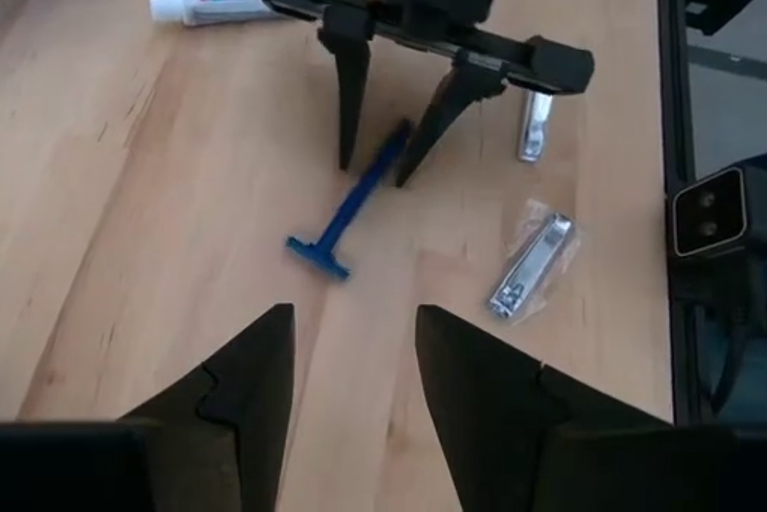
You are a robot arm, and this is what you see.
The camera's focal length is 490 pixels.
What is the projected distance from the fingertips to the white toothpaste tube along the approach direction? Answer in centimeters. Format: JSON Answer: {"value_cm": 25.6}
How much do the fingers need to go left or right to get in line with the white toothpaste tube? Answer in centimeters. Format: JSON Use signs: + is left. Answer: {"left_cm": 8.5}
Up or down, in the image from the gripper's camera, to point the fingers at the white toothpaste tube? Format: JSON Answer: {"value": "up"}
